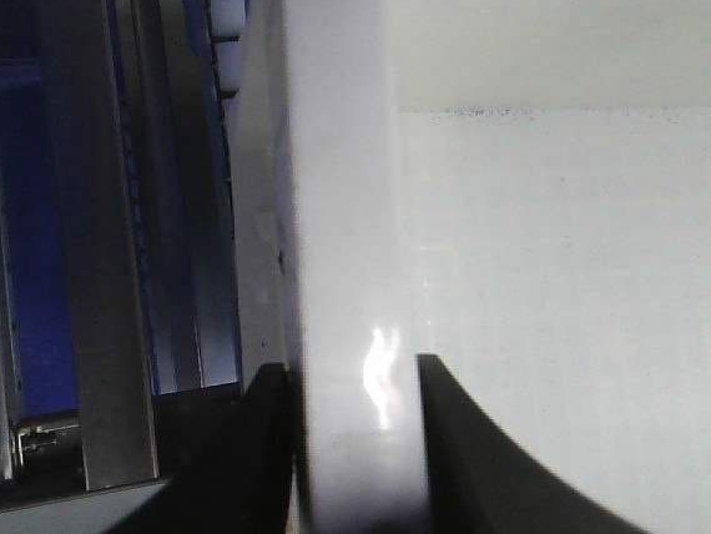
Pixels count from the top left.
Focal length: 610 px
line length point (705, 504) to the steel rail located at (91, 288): 13.3 inches
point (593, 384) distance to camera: 12.7 inches
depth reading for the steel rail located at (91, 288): 12.8 inches
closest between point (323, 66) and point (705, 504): point (323, 66)
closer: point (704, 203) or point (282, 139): point (282, 139)
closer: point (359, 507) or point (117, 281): point (359, 507)
